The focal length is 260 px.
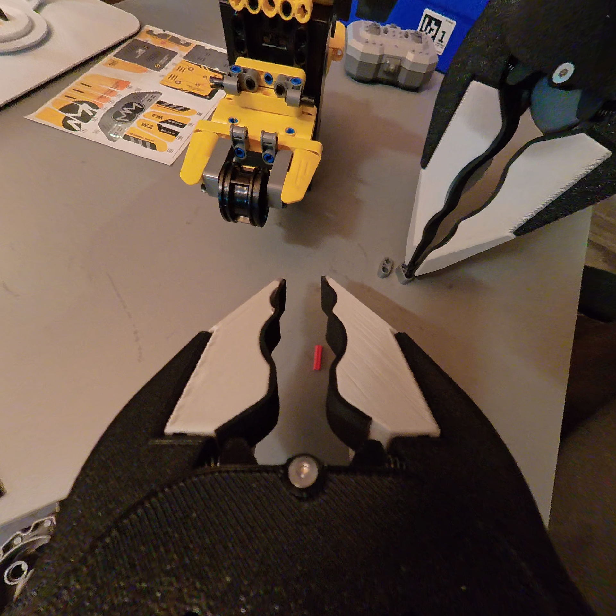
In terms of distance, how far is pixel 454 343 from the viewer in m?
0.188

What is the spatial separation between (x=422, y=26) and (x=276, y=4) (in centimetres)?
31.5

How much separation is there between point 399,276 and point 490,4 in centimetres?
14.0

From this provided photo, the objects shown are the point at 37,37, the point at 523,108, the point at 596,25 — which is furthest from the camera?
the point at 37,37

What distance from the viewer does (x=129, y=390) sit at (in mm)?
149

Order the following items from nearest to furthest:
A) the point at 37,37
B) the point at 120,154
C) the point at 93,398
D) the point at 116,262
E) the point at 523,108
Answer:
1. the point at 523,108
2. the point at 93,398
3. the point at 116,262
4. the point at 120,154
5. the point at 37,37

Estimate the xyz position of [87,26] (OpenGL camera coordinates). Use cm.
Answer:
(-23.4, 29.9, -27.4)

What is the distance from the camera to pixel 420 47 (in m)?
0.284

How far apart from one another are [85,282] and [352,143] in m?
0.260

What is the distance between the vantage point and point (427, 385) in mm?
75

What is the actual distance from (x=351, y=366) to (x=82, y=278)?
7.50 inches

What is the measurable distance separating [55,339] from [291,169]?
0.560ft

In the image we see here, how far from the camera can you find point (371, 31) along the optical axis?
0.280 m

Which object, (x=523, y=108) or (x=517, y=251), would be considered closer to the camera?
(x=523, y=108)

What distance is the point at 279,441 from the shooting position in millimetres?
149

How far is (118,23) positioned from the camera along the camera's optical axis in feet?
0.932

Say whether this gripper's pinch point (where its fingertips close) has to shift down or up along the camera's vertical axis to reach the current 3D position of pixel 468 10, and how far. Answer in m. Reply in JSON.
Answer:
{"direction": "up", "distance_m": 0.312}

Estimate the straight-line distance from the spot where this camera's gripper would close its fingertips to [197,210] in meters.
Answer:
0.120

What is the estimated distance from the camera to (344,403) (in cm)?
7.0

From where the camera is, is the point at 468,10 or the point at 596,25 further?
the point at 468,10

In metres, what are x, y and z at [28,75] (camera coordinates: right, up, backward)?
(-0.253, 0.211, -0.234)

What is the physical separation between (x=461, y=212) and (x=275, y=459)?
257 mm

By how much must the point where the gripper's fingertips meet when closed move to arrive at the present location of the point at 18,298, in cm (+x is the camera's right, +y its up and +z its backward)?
(-18.1, -0.9, -0.8)

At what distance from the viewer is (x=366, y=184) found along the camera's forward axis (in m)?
0.241

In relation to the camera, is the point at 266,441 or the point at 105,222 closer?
the point at 266,441

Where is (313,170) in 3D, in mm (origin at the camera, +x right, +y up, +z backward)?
(3, 73, -137)

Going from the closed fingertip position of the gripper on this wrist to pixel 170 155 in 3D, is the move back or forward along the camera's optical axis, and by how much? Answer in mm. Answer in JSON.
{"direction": "forward", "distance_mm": 71}
